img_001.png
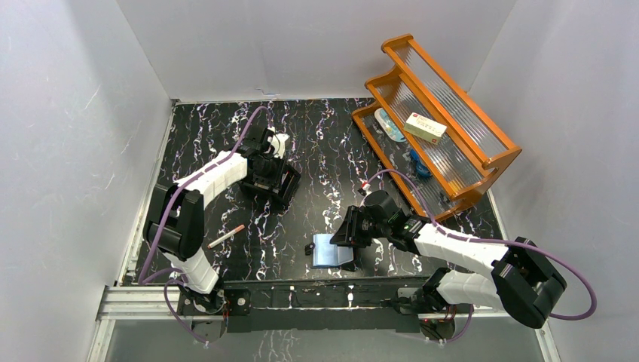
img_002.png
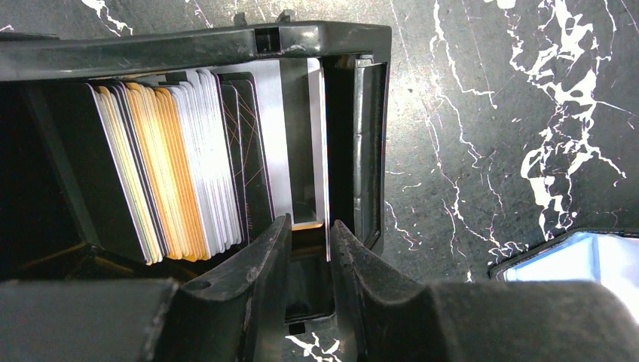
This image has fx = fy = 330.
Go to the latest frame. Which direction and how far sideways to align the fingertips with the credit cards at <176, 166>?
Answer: 5.8 cm to the left
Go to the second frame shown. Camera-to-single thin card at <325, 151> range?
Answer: 14.9 cm
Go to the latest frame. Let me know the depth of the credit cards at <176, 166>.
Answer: 14.3 cm
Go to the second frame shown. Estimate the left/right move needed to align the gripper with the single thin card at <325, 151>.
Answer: 0.8 cm to the right
